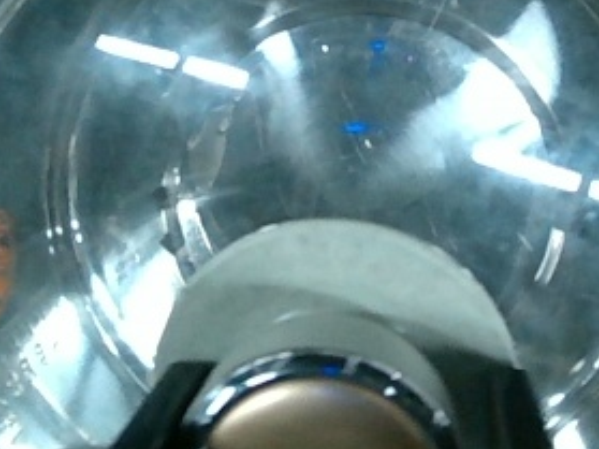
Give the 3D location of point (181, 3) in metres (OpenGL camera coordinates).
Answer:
(-0.028, 0.053, -0.198)

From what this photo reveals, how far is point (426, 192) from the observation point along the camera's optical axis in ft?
0.694

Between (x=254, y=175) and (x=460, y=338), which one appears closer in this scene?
(x=460, y=338)

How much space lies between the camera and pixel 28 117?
20.2 cm

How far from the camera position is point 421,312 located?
0.153 m

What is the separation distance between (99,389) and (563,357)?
0.391 ft

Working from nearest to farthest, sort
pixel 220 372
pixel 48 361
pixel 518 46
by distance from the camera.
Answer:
pixel 220 372 → pixel 518 46 → pixel 48 361

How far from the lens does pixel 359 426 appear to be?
0.426 feet

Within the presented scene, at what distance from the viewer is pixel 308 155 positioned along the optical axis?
8.36 inches

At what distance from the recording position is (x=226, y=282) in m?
0.157

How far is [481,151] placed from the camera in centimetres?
20.8

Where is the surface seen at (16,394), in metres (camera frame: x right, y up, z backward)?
(-0.068, -0.041, -0.219)

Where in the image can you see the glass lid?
(351,134)

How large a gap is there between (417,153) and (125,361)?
3.63 inches

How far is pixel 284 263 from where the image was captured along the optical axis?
0.507 ft

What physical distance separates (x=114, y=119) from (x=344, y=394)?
0.109m

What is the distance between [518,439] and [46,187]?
131 mm
